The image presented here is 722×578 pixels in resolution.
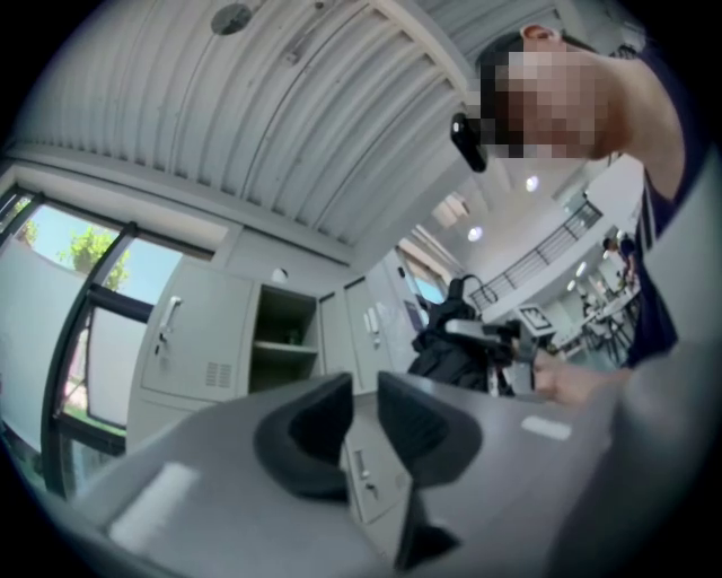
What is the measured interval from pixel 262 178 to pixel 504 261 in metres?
6.25

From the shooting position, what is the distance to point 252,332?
0.48m

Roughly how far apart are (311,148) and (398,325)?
187.5 cm

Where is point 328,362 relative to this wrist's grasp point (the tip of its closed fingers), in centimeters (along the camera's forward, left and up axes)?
(46.3, 12.9, -21.1)

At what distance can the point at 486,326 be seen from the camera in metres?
0.21

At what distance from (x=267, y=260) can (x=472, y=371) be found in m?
1.41

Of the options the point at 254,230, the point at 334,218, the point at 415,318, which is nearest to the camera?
the point at 254,230

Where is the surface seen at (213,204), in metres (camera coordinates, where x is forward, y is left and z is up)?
(0.999, 1.174, 0.666)

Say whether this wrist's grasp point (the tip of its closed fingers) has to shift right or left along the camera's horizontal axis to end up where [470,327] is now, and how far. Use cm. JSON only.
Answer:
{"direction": "right", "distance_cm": 15.0}

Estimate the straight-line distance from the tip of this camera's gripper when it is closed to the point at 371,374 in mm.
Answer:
420

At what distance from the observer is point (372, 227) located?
5.561 feet

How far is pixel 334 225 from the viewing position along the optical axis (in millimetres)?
1652

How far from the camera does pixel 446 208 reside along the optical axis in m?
4.04

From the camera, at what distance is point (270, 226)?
4.253 ft

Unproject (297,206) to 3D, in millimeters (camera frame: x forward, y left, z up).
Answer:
(1409, 601, 765)

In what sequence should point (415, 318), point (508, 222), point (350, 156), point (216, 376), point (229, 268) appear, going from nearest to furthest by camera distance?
point (216, 376), point (229, 268), point (350, 156), point (415, 318), point (508, 222)

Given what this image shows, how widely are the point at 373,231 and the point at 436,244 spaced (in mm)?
3572

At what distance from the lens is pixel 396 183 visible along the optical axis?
1.41 m

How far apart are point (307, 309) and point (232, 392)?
0.47m

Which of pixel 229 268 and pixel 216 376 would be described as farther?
pixel 229 268

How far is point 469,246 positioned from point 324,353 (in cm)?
623.5

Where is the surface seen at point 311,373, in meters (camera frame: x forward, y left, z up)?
(0.641, 0.209, -0.345)

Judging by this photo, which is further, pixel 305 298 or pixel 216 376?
pixel 305 298

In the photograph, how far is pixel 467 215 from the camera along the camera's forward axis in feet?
14.05

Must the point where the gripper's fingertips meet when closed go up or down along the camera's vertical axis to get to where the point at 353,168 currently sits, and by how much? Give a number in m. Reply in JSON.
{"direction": "up", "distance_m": 1.064}

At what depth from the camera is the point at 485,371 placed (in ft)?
0.67
